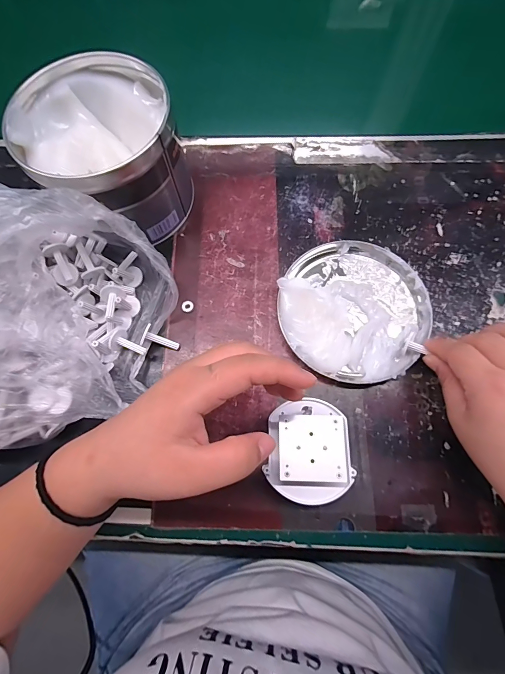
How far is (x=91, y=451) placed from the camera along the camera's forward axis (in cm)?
18.5

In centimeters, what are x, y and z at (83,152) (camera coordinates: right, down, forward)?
(-14.3, -15.7, 27.3)

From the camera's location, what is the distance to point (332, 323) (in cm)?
28.2

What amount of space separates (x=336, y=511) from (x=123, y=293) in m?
0.250

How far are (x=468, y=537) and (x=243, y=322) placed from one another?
0.232 meters

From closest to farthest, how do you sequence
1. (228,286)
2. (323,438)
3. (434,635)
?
(323,438) < (228,286) < (434,635)

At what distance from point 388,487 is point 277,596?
163 mm

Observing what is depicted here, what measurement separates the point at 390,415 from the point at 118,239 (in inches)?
10.90

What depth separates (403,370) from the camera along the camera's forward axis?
0.279 meters

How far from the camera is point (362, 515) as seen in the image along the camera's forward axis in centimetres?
26.0

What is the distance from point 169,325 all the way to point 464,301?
0.267 metres

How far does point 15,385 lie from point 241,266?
0.687ft

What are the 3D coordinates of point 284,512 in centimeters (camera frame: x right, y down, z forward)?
(2.4, 13.2, 26.2)

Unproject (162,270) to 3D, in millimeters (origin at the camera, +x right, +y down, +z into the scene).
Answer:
(-75, -56, 277)

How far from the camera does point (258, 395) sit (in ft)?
0.937

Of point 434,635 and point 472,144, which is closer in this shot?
point 472,144

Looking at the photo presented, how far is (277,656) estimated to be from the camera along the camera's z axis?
242 mm

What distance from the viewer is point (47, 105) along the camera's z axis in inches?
10.71

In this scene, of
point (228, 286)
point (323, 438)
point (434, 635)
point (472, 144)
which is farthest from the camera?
point (434, 635)

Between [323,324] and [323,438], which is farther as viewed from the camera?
[323,324]

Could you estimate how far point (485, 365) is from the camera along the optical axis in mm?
224

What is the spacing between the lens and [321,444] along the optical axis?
0.767 feet

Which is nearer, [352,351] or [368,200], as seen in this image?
[352,351]
